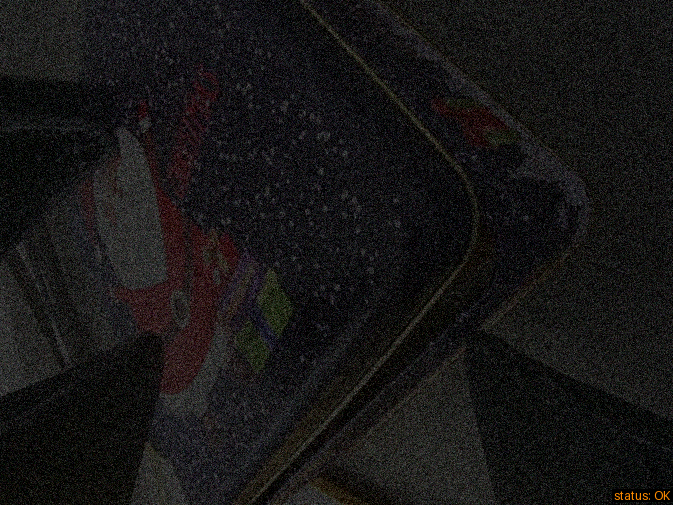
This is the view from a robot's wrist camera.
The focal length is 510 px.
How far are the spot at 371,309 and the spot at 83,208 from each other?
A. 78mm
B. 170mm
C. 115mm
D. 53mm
B
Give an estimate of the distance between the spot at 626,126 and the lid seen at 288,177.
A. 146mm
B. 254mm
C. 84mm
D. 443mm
C
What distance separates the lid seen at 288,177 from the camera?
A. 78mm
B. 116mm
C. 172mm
B
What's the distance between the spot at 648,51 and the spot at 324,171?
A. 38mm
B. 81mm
B
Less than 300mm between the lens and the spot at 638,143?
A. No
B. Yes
B
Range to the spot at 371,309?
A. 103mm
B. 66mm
A
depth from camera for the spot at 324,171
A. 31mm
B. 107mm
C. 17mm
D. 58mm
B
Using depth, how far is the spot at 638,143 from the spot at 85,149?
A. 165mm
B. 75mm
A
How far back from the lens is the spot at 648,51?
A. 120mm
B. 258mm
A
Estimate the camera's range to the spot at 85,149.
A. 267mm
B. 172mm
B
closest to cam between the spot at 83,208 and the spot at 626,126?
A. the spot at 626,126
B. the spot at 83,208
A
